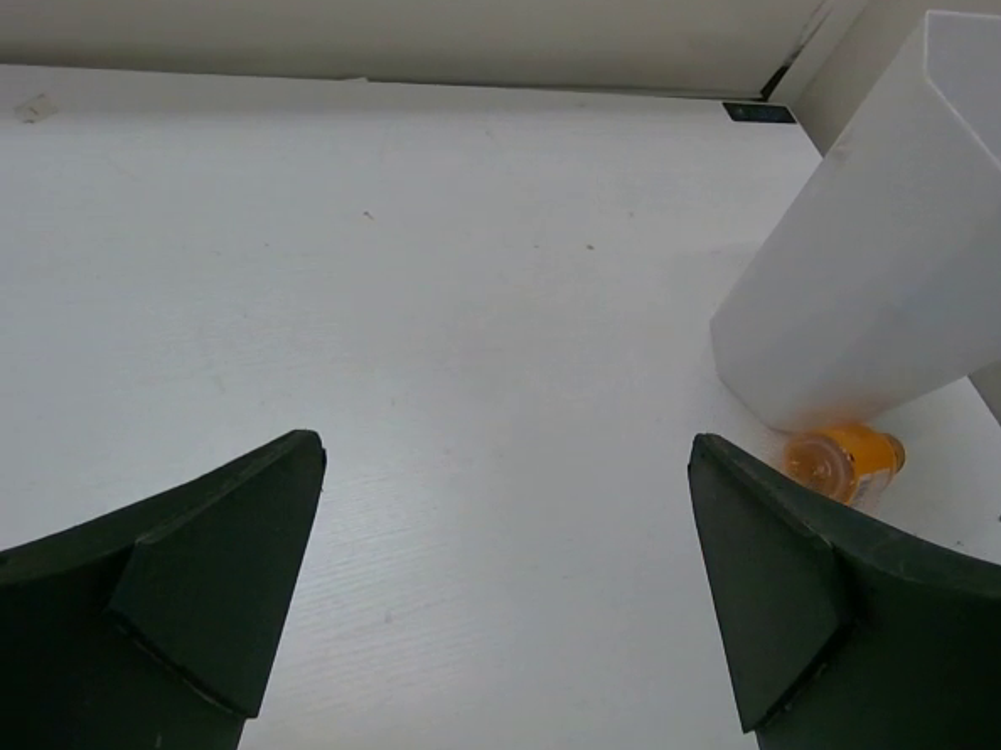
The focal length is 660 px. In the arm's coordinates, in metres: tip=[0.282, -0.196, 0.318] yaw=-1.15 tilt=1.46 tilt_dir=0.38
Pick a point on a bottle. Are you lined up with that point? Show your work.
Bottle: pixel (848, 462)
Going straight down, the gripper lands at: (348, 661)
Gap right in the picture ≈ 0.336 m
Gap up in the picture ≈ 0.146 m
Picture right, in the arm's axes = (cos(yaw), sin(yaw)) = (cos(-1.15), sin(-1.15)) = (0.408, -0.913)
Picture up, in the arm's axes = (-sin(yaw), cos(yaw)) = (0.913, 0.408)
Move = gap right × picture right + gap up × picture up = 0.336 × (0.408, -0.913) + 0.146 × (0.913, 0.408) = (0.270, -0.247) m
New position = tip + move = (0.282, -0.196) + (0.270, -0.247) = (0.552, -0.443) m
Length of the move = √(0.270² + (-0.247)²) = 0.366 m
Lined up (within 0.02 m)? 0.366 ≥ 0.02, so no
